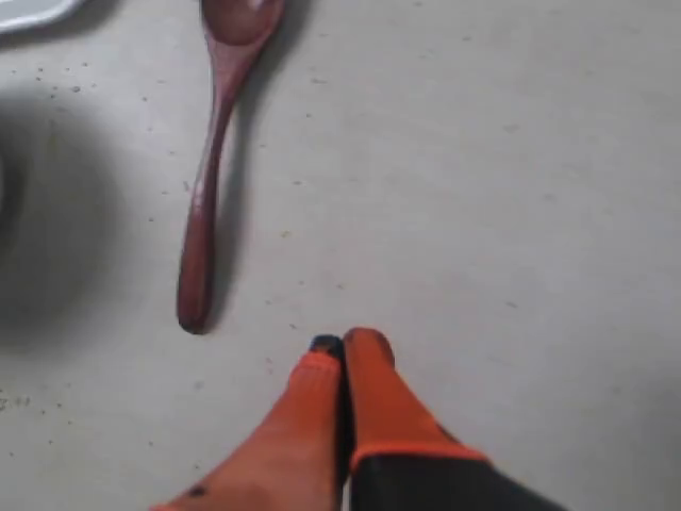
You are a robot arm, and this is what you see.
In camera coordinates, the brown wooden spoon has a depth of 23.3 cm.
